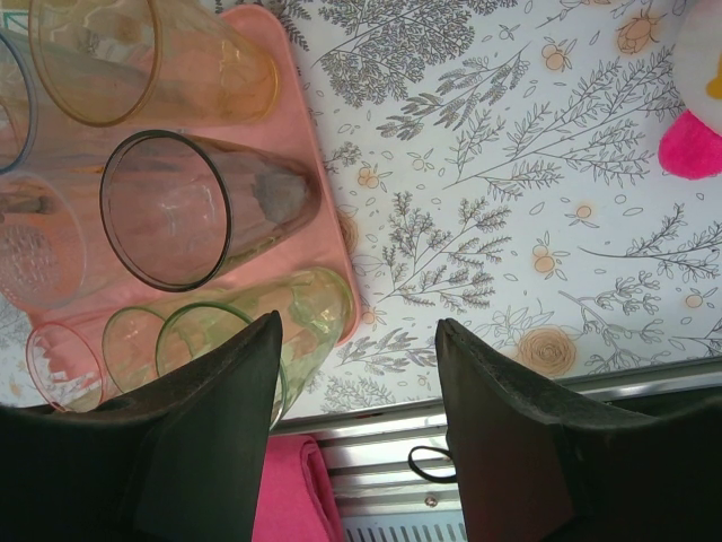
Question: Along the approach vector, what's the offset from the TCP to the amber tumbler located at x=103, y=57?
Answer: 16.1 cm

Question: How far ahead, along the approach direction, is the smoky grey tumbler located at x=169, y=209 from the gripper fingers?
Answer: 10.9 cm

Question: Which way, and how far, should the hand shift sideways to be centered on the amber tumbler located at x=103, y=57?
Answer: 14.1 cm left

